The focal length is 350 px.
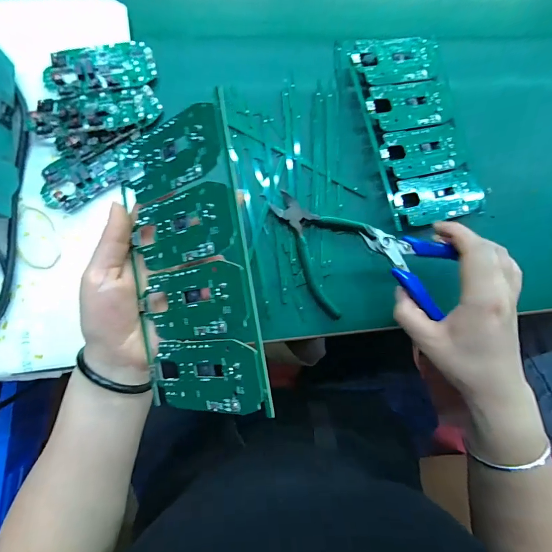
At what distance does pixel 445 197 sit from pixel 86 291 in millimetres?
328

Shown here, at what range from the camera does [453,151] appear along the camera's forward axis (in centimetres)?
35.5

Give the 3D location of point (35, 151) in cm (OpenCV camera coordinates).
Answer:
(-21.6, -11.1, 31.2)

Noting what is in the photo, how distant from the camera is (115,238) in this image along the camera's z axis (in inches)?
9.52

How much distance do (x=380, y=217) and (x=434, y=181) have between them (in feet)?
0.214

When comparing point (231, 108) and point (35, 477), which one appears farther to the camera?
point (231, 108)

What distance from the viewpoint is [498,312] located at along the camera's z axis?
0.816 feet

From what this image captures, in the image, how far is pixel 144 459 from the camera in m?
0.444

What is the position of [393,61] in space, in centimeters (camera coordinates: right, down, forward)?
(11.8, -21.5, 35.0)

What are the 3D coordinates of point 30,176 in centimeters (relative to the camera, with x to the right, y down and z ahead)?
(-21.9, -8.9, 31.1)

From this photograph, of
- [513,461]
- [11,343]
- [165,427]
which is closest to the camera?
[513,461]

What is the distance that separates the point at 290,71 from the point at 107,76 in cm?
17.1

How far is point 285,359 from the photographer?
1.441 feet

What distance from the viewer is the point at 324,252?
339 mm

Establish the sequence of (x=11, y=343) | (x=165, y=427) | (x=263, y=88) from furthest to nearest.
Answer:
(x=165, y=427) > (x=263, y=88) > (x=11, y=343)

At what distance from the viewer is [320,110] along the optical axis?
1.131ft

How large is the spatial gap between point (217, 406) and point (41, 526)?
0.172 m

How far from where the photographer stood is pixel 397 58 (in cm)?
35.3

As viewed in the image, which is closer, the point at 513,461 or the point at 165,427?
the point at 513,461

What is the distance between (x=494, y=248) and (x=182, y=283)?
0.792 ft

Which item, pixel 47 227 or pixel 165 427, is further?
pixel 165 427

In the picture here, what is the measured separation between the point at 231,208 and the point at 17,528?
0.292 m

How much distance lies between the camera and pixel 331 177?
34.4 cm
